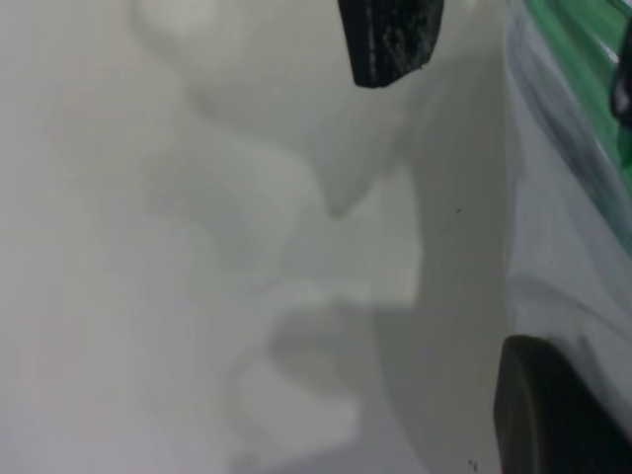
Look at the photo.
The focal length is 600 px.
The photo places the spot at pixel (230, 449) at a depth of 0.20 m.
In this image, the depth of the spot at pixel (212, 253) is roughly 0.21 m.
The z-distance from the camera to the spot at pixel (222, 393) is 0.20 m.
